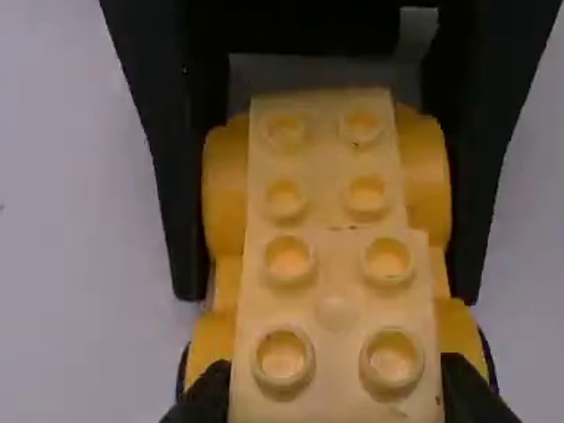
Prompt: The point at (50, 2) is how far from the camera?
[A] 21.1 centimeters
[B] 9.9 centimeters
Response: A

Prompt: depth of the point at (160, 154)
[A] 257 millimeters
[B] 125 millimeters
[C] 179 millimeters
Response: B

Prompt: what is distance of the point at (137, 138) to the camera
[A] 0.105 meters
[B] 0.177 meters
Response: B

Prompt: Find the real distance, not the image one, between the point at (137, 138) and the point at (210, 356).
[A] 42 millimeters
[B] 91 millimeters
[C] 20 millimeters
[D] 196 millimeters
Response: B

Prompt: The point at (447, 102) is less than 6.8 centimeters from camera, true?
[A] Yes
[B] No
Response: B

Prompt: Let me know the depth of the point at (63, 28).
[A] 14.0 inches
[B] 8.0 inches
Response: B

